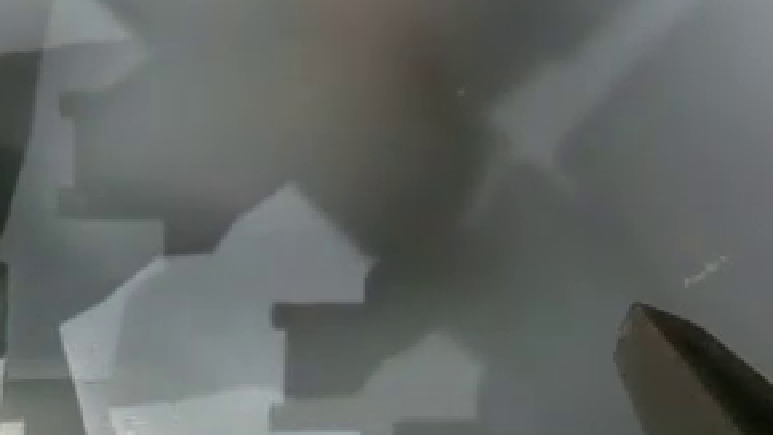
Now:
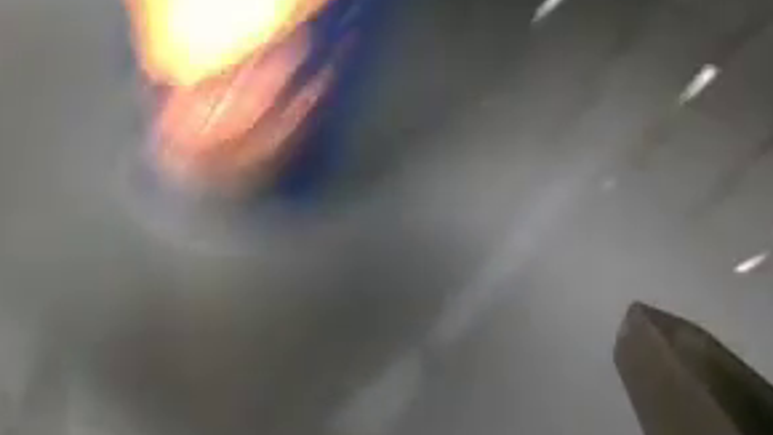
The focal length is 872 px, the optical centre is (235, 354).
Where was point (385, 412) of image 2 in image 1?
[563, 106]
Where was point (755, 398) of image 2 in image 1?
on the gripper
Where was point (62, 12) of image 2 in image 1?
out of view
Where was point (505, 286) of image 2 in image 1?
out of view
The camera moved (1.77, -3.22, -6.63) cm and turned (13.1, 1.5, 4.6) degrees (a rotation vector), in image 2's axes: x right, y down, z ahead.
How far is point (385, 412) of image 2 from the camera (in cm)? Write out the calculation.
In image 1: (563, 106)
Lens distortion: small
With the camera's turn undone = (563, 106) rotated by (-13.1, -1.5, -4.6) degrees = (513, 290)
Shift in x = 513 − 385 = 128 px
Pixels from centre = 513 − 235 = 278 px
Depth = (focal length × move right − pixels from centre × move ahead) / shift = (872 × 1.77 − 278 × (-6.63)) / 128 = (1543.44 − (-1843.14)) / 128 = 3386.58 / 128 = 26.5 cm
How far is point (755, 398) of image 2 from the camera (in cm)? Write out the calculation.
In image 1: it moves with the camera, so can't triangulate
Estimated depth ≈ 9.8 cm
